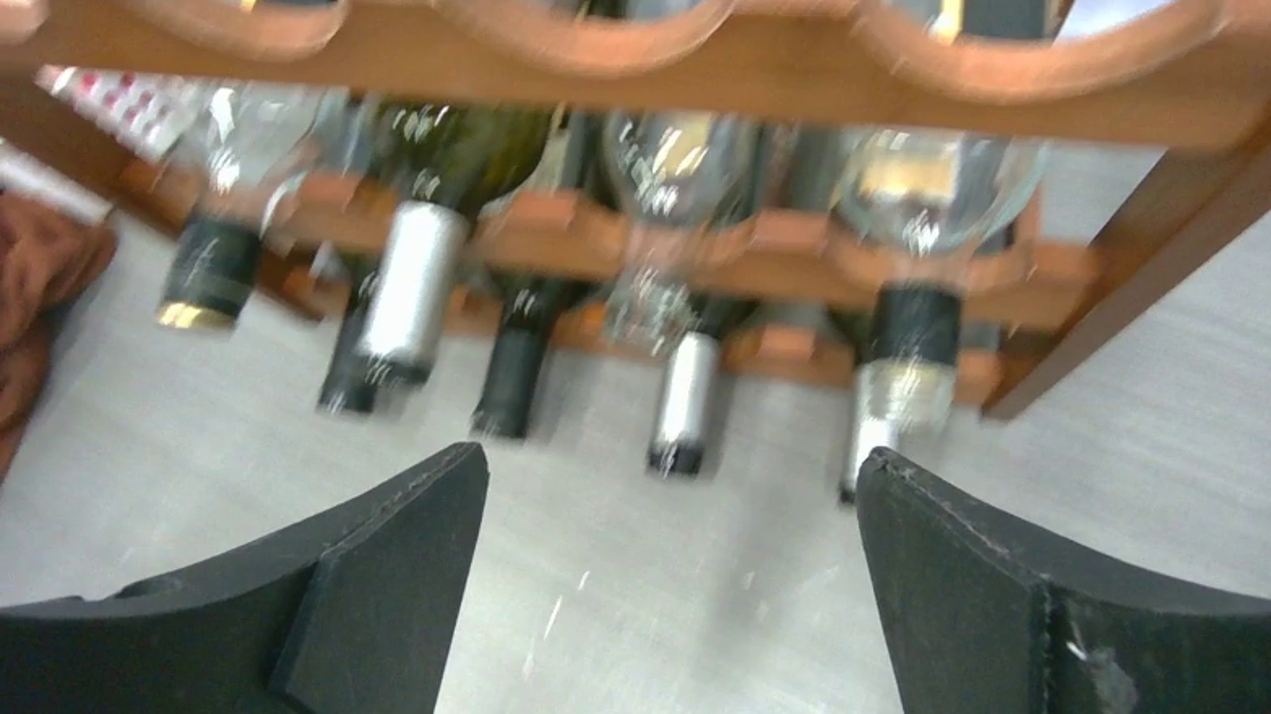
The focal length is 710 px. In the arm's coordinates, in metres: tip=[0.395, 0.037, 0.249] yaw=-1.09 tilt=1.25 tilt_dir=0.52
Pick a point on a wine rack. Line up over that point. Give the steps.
Wine rack: at (1231, 80)
Spot straight below the gripper: (717, 572)
Error right in the image ≈ 0.117 m
Error up in the image ≈ 0.069 m
Image right, in the arm's axes = (cos(yaw), sin(yaw)) = (cos(-1.09), sin(-1.09)) = (0.462, -0.887)
Image up, in the arm's axes = (-sin(yaw), cos(yaw)) = (0.887, 0.462)
Move = error right × image right + error up × image up = 0.117 × (0.462, -0.887) + 0.069 × (0.887, 0.462) = (0.115, -0.072) m
Target = tip + move = (0.395, 0.037) + (0.115, -0.072) = (0.510, -0.035) m
Length of the move = √(0.115² + (-0.072)²) = 0.136 m
Lined up already (within 0.02 m)? 0.136 ≥ 0.02, so no
